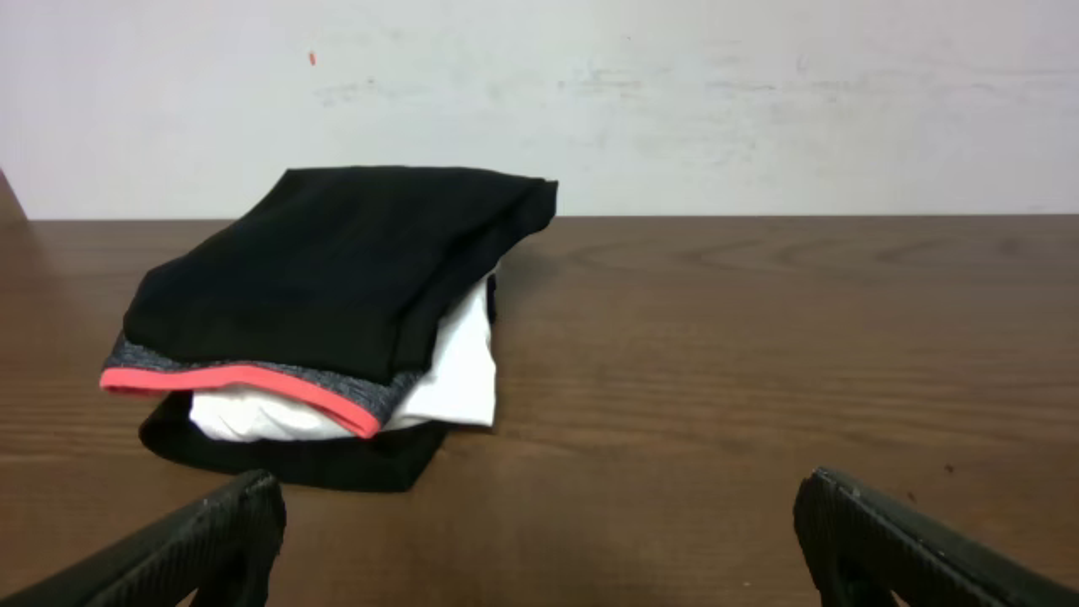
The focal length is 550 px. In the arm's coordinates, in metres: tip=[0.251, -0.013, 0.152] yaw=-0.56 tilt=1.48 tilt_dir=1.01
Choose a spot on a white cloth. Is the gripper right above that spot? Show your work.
White cloth: pixel (241, 413)
Going straight down, the gripper lands: below the picture
Error right in the picture ≈ -0.159 m
Error up in the picture ≈ 0.153 m
Picture right, in the arm's axes = (cos(yaw), sin(yaw)) = (cos(-0.56), sin(-0.56)) = (0.847, -0.531)
Picture up, in the arm's axes = (-sin(yaw), cos(yaw)) = (0.531, 0.847)
Move = error right · picture right + error up · picture up = -0.159 · (0.847, -0.531) + 0.153 · (0.531, 0.847) = (-0.053, 0.214) m
Target = tip + move = (0.251, -0.013) + (-0.053, 0.214) = (0.198, 0.201) m
Distance to move = √((-0.053)² + 0.214²) = 0.220 m
Lined up (within 0.02 m)? 0.220 ≥ 0.02, so no
